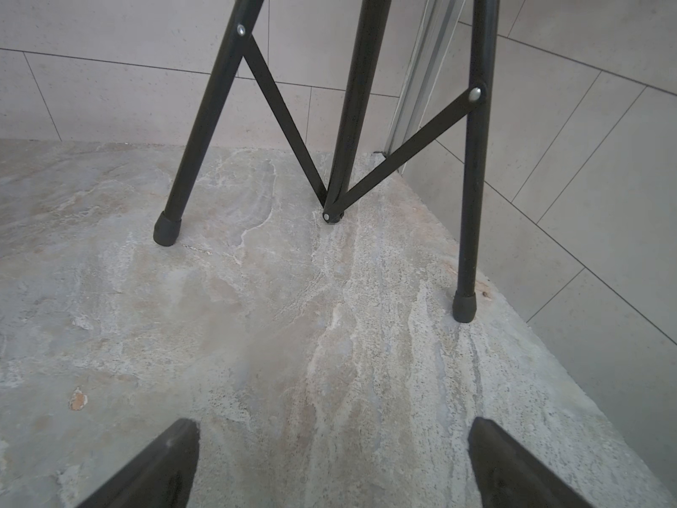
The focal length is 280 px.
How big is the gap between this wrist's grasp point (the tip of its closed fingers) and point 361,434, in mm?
94

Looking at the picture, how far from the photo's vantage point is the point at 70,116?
33.4cm

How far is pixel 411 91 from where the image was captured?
1.408ft

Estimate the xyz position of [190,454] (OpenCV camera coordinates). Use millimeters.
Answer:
(-46, 59, 87)

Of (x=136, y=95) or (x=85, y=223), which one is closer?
(x=85, y=223)

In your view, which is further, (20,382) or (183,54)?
(183,54)

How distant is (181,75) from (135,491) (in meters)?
0.401

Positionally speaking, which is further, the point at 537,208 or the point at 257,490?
the point at 537,208

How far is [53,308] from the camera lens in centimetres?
19.2

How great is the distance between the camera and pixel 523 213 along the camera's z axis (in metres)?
0.313

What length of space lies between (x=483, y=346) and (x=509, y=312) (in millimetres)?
56

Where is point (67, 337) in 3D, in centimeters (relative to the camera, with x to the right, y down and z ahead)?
(-17.6, 5.0, 18.1)

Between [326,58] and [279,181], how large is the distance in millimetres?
170

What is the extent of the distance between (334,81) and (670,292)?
40.3 cm

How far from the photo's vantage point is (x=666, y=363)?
0.722ft

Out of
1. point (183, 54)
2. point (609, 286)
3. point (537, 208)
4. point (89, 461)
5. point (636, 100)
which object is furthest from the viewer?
point (183, 54)

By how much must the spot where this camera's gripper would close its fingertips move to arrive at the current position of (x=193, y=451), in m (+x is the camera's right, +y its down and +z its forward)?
(-0.046, 0.006, -0.004)

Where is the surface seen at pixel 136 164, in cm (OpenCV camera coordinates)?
(-23.3, -9.6, 32.7)

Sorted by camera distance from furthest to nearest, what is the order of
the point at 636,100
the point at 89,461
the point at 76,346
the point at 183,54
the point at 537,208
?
the point at 183,54, the point at 537,208, the point at 636,100, the point at 76,346, the point at 89,461

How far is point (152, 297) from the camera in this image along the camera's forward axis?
0.212m

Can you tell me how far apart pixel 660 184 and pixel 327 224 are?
271mm

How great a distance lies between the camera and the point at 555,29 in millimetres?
274

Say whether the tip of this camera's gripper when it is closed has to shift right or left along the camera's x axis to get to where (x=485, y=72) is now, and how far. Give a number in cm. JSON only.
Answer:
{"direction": "right", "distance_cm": 8.4}

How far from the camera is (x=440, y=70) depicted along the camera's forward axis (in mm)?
401

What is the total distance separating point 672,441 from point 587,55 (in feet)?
0.983

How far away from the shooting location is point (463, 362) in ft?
0.728

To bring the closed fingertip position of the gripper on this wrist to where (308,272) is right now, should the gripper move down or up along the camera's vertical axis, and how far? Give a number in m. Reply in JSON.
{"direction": "up", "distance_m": 0.037}
